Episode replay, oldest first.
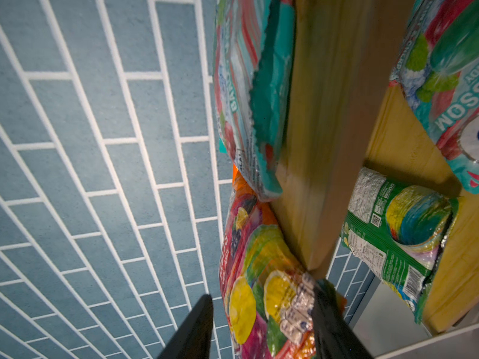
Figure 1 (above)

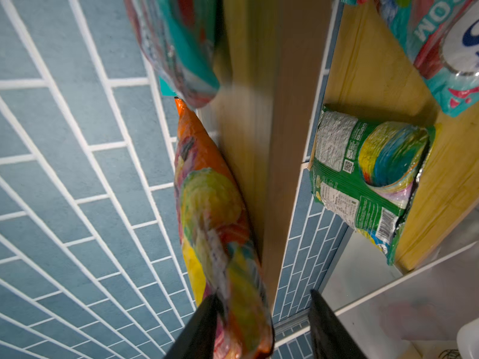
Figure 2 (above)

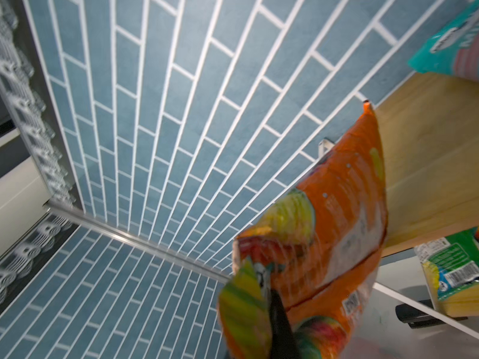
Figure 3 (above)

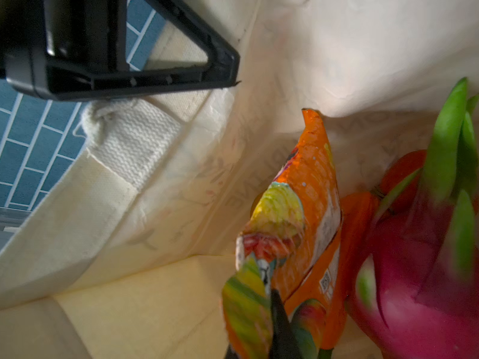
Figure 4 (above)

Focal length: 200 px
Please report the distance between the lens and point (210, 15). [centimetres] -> 10.3 cm
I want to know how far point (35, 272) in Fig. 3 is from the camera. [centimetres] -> 70.4 cm
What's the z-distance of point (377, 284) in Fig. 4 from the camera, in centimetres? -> 13.1 cm
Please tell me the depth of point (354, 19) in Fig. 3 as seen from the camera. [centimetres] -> 23.1 cm
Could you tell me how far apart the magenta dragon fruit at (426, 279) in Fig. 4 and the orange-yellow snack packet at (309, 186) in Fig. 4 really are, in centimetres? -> 9.2 cm
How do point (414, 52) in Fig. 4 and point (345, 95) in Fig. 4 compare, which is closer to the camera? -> Point (414, 52) in Fig. 4
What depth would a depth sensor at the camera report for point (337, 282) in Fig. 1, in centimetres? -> 50.1 cm
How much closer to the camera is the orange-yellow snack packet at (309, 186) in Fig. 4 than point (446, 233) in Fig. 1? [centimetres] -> 4.8 cm
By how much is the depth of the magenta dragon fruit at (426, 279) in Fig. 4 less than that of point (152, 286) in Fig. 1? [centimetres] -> 28.0 cm
